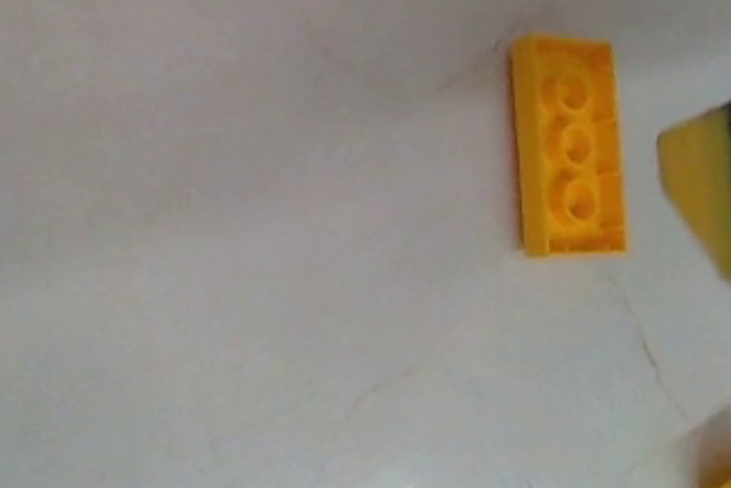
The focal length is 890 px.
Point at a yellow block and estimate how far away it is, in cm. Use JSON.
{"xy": [563, 79], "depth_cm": 26.1}
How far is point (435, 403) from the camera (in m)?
0.239
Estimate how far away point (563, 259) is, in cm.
26.5
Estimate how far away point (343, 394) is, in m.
0.226
